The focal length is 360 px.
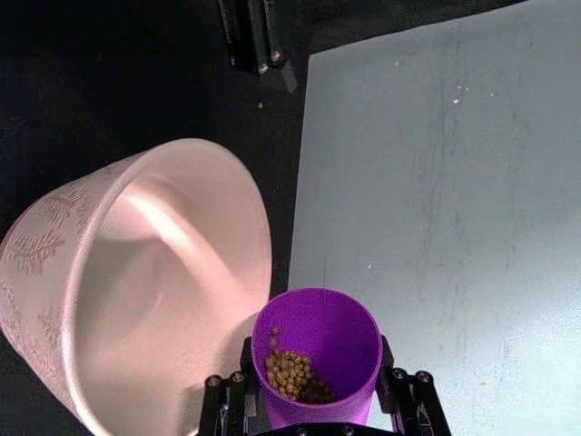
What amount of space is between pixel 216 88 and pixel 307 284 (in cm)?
52.5

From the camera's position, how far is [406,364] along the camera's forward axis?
658 mm

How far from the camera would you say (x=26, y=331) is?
0.410 feet

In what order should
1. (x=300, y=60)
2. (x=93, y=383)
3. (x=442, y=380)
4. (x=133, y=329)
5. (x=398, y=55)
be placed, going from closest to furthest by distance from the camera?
(x=93, y=383) < (x=133, y=329) < (x=300, y=60) < (x=442, y=380) < (x=398, y=55)

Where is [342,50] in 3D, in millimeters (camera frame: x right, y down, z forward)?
(116, -368, 779)

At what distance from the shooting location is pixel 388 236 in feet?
2.28

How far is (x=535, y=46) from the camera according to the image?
0.63 meters

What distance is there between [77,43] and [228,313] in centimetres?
17.0

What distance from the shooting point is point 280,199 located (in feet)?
1.36

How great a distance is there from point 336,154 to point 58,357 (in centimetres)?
69.2

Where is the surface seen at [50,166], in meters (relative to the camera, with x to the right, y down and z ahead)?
(-0.118, -0.026, 0.175)

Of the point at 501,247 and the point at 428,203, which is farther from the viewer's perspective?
the point at 428,203

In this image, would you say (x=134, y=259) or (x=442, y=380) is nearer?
(x=134, y=259)

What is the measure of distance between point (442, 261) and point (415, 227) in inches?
3.07

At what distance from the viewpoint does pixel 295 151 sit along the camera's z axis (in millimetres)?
443

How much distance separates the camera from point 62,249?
11.4 cm

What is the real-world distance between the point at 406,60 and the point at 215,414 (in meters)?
0.76

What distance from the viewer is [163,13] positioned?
0.782 ft

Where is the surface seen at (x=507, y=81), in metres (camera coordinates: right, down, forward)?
(0.397, -0.250, 0.644)

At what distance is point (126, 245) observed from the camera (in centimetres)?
20.4

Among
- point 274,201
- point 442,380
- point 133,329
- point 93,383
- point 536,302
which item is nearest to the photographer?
point 93,383

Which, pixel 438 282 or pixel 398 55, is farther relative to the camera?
pixel 398 55

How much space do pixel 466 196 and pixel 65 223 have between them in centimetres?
66.3
